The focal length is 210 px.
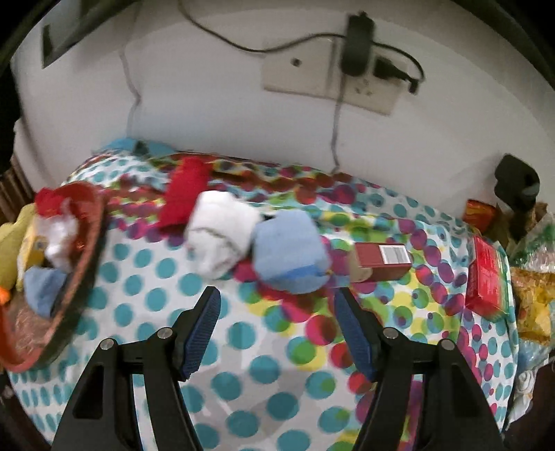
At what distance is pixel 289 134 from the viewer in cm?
28.0

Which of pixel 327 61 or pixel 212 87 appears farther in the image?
pixel 212 87

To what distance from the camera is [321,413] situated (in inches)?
4.68

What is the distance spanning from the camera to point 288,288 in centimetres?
15.8

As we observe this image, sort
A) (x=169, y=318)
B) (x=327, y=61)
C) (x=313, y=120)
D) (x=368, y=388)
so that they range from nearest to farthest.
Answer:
(x=368, y=388) < (x=169, y=318) < (x=327, y=61) < (x=313, y=120)

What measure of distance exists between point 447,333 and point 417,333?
0.122 ft

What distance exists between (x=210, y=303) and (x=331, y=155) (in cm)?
26.3

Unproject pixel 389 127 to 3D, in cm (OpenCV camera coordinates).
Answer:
(14.7, -14.1, 22.5)

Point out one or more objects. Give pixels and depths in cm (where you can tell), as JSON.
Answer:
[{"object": "dark red carton", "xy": [382, 265], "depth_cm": 17.6}, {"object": "socket", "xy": [330, 80], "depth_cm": 20.2}, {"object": "red packet", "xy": [486, 281]}, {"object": "tray", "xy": [87, 250]}]

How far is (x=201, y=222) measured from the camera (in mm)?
177

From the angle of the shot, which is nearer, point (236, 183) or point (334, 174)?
point (236, 183)

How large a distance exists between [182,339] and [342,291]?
3.17 inches

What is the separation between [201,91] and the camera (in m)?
0.254

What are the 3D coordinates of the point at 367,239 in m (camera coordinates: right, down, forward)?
(0.104, 0.005, 0.229)

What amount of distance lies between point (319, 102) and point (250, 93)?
9.4cm

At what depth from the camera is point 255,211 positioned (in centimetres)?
21.0

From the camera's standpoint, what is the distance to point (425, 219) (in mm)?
260

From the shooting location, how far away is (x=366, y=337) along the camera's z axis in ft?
0.237
